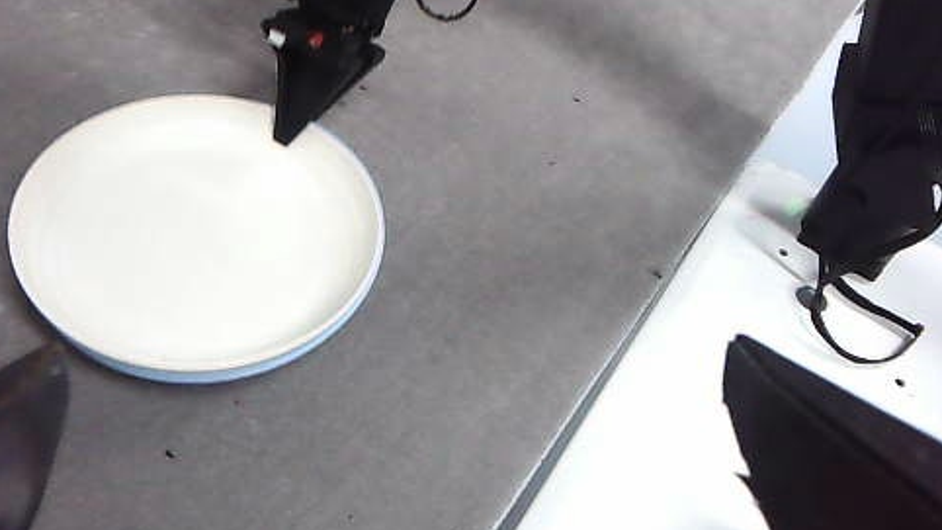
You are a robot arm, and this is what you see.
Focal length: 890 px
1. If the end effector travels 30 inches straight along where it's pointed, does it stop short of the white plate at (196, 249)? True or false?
false
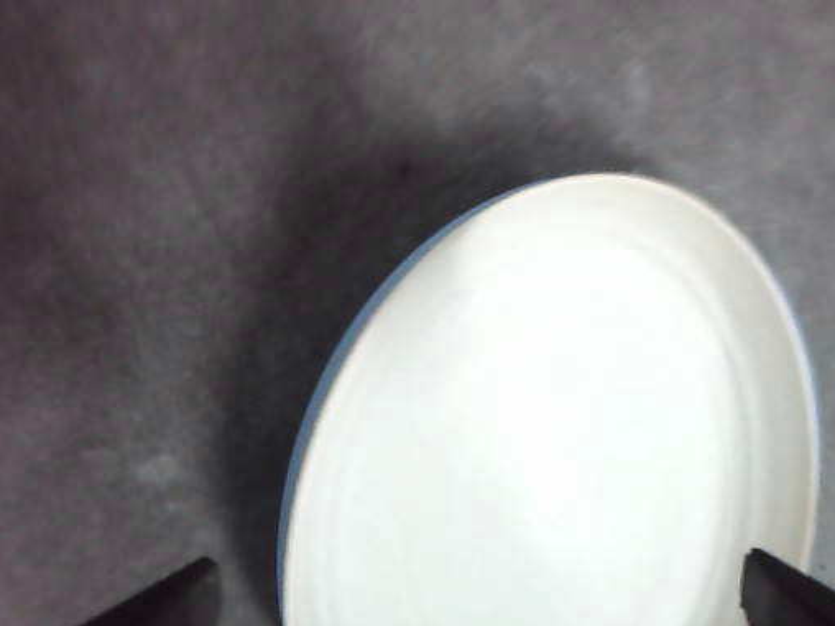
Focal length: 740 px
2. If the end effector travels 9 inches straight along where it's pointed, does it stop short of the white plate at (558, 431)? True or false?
false
